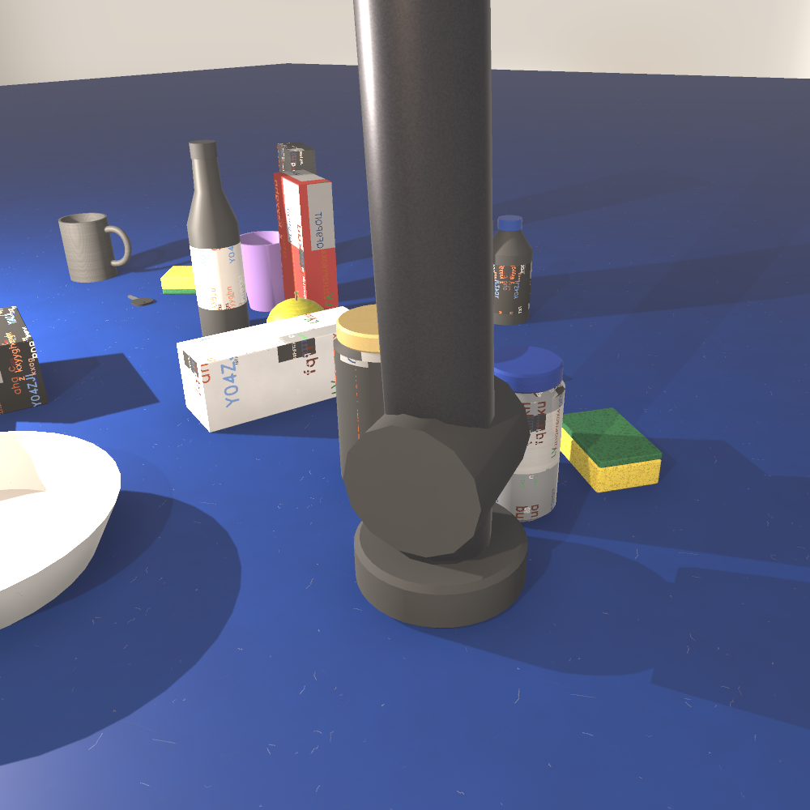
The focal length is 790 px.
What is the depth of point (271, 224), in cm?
150.6
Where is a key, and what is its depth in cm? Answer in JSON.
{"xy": [140, 300], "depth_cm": 110.4}
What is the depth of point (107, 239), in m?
1.194
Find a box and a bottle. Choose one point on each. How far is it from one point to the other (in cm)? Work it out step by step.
Box: at (260, 369), depth ≈ 76.1 cm
Bottle: at (215, 247), depth ≈ 92.0 cm
Offset across the image ≈ 17.1 cm
Depth offset = 92.0 - 76.1 = 15.9 cm
Total distance = √(offset across the image² + depth offset²) = √(17.1² + 15.9²) = 23.3 cm
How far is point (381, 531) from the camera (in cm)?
50.2
